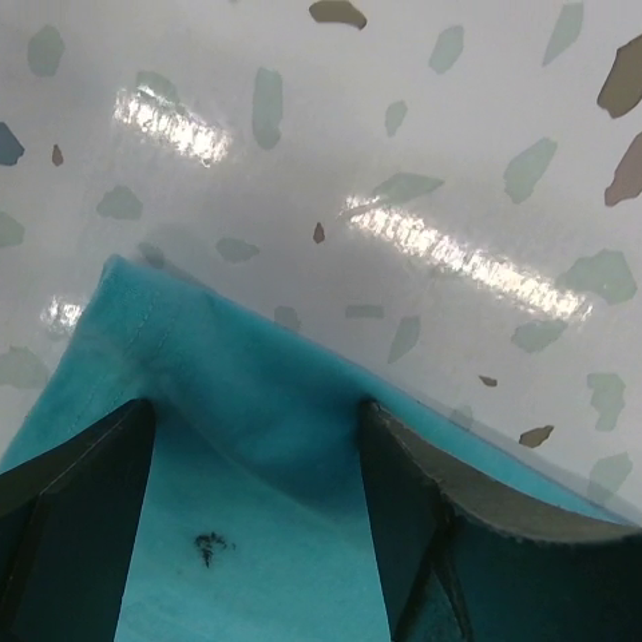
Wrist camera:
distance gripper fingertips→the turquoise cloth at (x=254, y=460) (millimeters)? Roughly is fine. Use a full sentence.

Distance from the claw tips to the turquoise cloth is estimated at 16mm.

